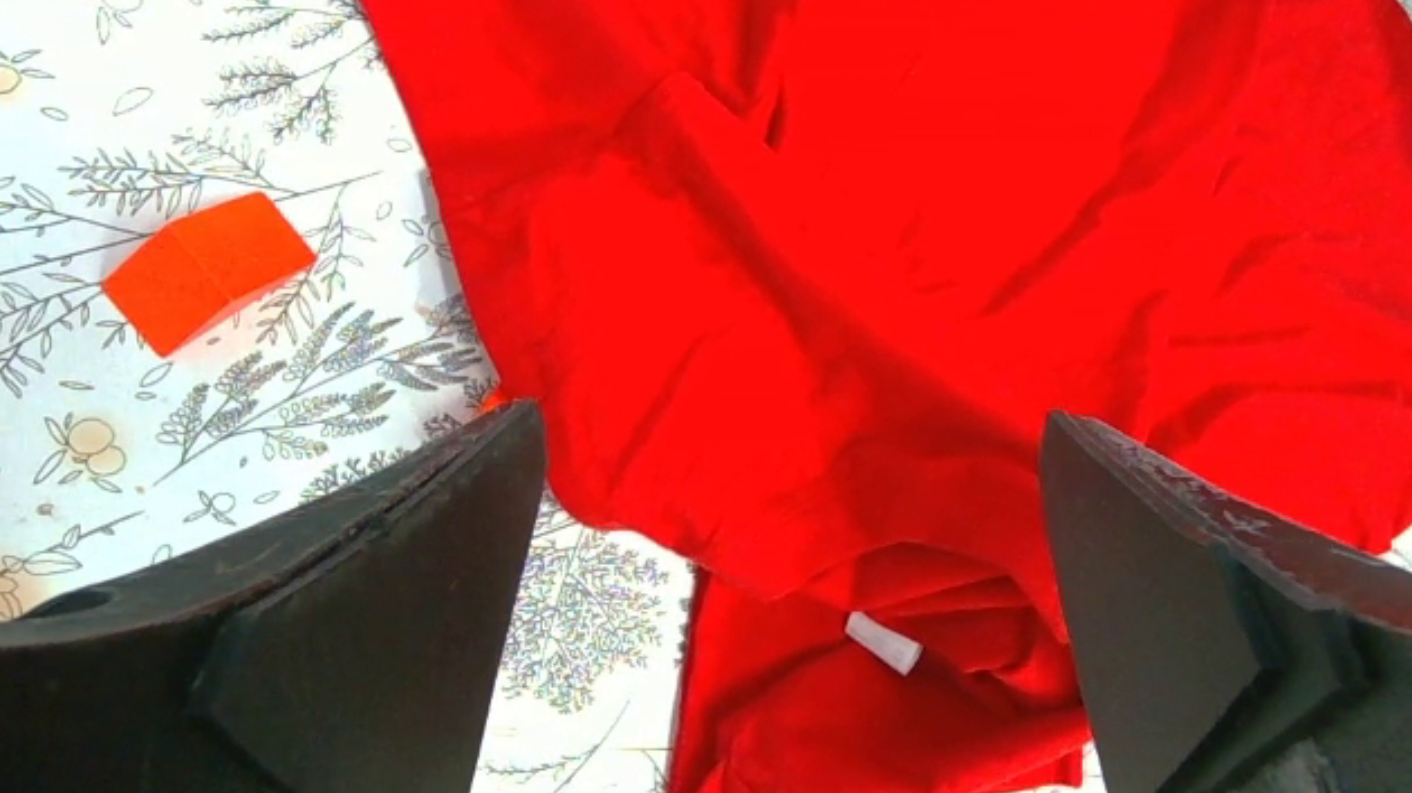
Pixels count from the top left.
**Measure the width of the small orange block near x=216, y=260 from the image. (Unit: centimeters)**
Something like 2.8 centimeters.

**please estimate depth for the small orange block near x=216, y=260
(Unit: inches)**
10.0 inches from the camera.

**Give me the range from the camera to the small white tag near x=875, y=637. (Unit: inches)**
12.8 inches, roughly.

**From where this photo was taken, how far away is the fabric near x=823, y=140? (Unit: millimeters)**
Approximately 344 millimeters.

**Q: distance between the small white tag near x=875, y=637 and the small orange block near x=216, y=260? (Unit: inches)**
Around 9.1 inches.

